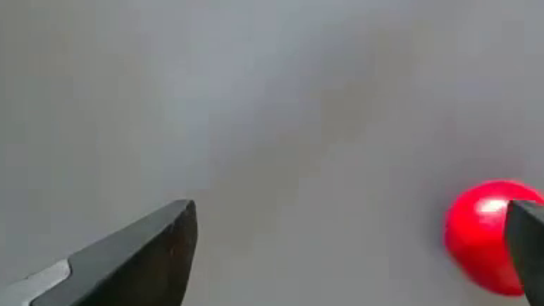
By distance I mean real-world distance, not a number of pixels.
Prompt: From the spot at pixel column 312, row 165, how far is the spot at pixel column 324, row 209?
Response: ~3.2 cm

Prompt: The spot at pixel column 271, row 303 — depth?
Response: ~32.0 cm

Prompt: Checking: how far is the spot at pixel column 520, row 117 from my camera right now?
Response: ~31.0 cm

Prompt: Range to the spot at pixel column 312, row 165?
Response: ~31.2 cm

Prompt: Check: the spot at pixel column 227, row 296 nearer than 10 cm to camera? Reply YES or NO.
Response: NO

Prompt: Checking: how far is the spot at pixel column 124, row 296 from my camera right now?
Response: ~7.8 cm

